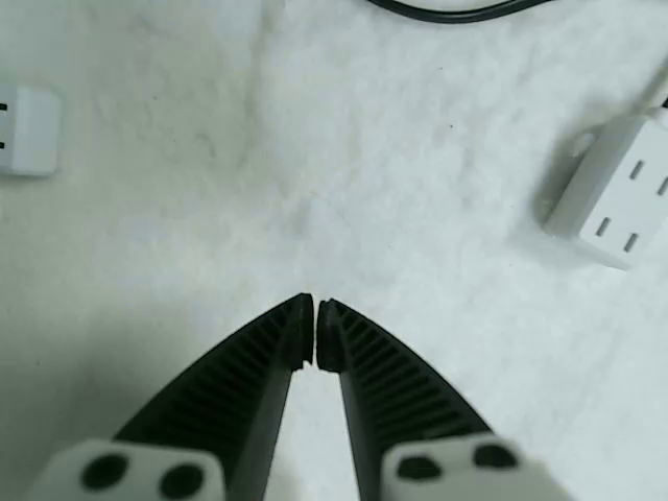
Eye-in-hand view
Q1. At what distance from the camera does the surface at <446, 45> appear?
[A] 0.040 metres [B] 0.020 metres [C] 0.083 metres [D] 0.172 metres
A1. [D] 0.172 metres

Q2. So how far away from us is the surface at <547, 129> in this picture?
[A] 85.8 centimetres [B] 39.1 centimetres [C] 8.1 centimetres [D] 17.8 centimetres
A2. [D] 17.8 centimetres

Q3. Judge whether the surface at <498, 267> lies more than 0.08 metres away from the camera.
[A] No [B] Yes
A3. [B] Yes

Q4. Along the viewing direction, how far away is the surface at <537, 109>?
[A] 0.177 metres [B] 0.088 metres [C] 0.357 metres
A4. [A] 0.177 metres

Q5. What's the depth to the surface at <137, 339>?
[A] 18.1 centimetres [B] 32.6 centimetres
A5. [A] 18.1 centimetres

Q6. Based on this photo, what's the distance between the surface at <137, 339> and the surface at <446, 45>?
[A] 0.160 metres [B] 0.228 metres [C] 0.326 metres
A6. [A] 0.160 metres

